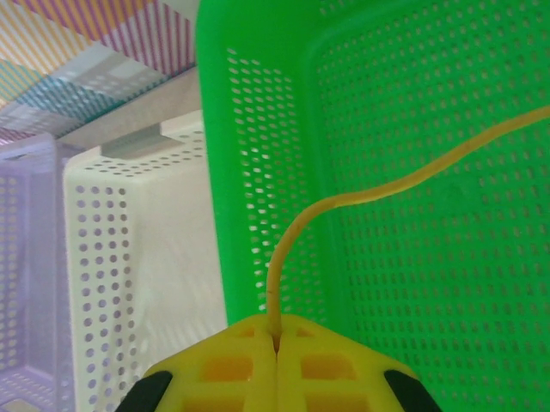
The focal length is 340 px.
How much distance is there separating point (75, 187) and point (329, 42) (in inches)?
11.01

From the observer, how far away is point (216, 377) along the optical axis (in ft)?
0.232

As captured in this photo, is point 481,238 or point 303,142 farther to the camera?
point 303,142

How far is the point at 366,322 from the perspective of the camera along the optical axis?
10.15 inches

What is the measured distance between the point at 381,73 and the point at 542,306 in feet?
0.614

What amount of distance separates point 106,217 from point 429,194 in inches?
12.49

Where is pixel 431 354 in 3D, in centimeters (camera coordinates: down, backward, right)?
(10.3, -23.3, 11.2)

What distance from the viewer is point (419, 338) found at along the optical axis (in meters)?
0.237

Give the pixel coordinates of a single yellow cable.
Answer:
(361,196)

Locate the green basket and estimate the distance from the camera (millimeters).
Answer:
(216, 129), 216 millimeters

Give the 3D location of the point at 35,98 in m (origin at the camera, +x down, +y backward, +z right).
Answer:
(-0.134, -0.409, -0.288)

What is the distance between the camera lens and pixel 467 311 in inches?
8.77

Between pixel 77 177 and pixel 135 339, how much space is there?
0.614 ft

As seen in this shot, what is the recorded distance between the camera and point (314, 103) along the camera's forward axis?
0.278 meters

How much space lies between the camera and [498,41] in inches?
8.42

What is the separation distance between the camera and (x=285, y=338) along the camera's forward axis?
3.00 inches

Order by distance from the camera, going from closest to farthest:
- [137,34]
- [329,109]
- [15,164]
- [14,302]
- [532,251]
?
1. [532,251]
2. [329,109]
3. [137,34]
4. [15,164]
5. [14,302]

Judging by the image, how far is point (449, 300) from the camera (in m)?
0.228

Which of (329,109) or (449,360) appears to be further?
(329,109)
